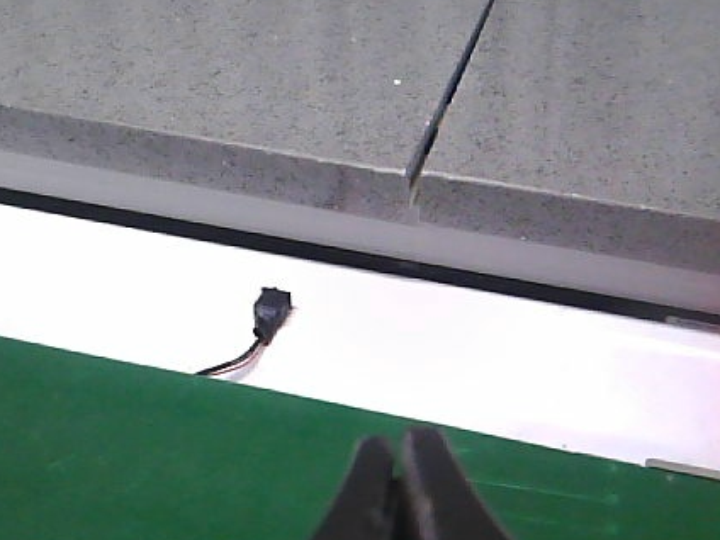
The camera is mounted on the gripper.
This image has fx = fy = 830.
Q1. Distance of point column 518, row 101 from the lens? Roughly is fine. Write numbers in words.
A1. fifty-eight centimetres

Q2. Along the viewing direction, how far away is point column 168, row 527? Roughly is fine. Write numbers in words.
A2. thirty-six centimetres

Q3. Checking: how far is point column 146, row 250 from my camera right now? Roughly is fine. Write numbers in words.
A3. sixty-one centimetres

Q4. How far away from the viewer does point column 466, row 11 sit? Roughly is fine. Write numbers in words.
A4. sixty-nine centimetres

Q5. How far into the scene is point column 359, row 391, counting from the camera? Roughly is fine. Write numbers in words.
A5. fifty-one centimetres

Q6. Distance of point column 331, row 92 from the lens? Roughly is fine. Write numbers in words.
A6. fifty-nine centimetres

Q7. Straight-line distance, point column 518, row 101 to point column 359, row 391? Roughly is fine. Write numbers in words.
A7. twenty-three centimetres

